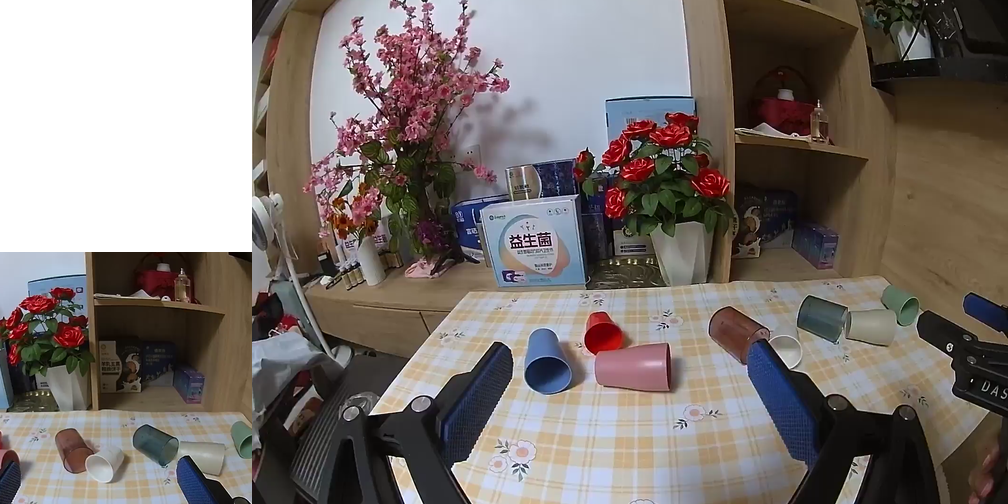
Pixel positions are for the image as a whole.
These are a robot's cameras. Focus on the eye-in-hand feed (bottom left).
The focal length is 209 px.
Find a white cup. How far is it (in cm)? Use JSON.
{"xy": [103, 464], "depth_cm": 42.4}
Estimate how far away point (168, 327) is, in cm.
86.9
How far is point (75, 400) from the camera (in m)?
0.697
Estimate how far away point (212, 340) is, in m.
0.624
